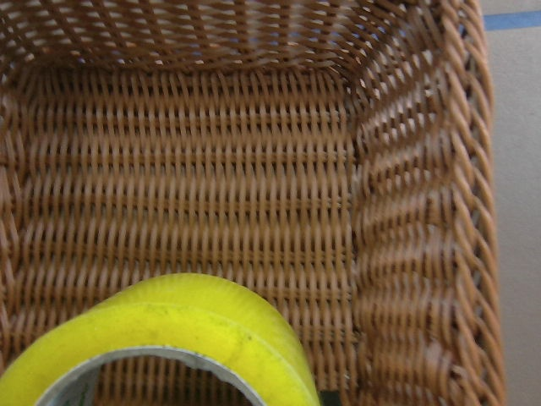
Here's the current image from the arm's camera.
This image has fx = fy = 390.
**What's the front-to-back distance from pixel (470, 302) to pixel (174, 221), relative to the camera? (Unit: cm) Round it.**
Approximately 6 centimeters

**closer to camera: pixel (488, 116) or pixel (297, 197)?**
Pixel (488, 116)

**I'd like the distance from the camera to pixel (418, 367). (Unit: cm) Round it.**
Approximately 16 centimeters

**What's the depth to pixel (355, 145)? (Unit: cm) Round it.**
Approximately 21 centimeters

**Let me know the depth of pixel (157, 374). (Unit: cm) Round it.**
Approximately 20 centimeters

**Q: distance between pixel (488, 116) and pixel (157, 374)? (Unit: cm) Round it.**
Approximately 19 centimeters

